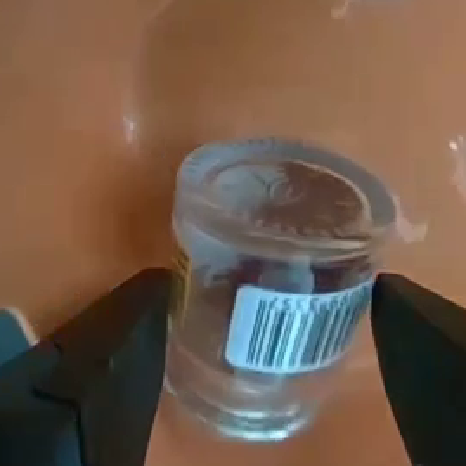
check: width of the jar < 2.3cm?
(A) No
(B) Yes

(A) No

Before I go further, how long is the jar?
(A) 4cm
(B) 6cm

(B) 6cm

Could you estimate how far the jar is from the camera?
(A) 5cm
(B) 9cm

(B) 9cm

